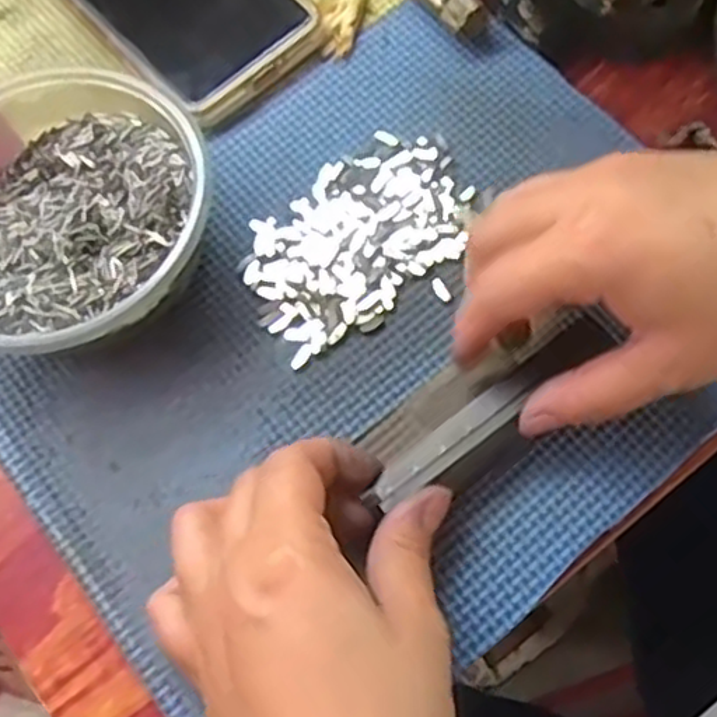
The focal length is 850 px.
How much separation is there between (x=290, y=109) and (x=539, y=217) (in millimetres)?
162

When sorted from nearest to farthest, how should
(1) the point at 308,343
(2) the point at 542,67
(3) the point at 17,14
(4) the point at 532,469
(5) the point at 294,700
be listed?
(5) the point at 294,700
(4) the point at 532,469
(1) the point at 308,343
(2) the point at 542,67
(3) the point at 17,14

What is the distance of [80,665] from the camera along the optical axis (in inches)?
12.12

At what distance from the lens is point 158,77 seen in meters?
0.38

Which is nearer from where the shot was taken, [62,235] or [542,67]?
[62,235]

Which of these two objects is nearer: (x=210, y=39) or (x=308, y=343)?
(x=308, y=343)

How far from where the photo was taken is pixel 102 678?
306 mm

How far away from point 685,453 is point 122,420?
210mm

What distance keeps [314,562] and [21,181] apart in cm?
20.7

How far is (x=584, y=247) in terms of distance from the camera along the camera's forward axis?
9.37 inches

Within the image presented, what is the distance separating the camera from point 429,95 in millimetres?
368

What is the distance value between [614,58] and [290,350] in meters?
0.20

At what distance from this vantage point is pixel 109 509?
320 mm

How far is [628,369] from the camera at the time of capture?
0.26 m

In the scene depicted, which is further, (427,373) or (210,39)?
(210,39)

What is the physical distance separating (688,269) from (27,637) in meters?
0.26

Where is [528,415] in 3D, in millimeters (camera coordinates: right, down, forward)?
(57, 19, 279)

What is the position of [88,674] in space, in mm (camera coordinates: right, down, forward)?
(-94, 112, 307)

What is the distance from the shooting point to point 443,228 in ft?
1.10

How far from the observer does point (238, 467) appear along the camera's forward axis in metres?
0.32

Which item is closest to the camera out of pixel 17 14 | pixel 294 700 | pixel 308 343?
pixel 294 700

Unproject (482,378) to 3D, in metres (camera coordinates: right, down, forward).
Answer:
(0.047, 0.008, 0.316)
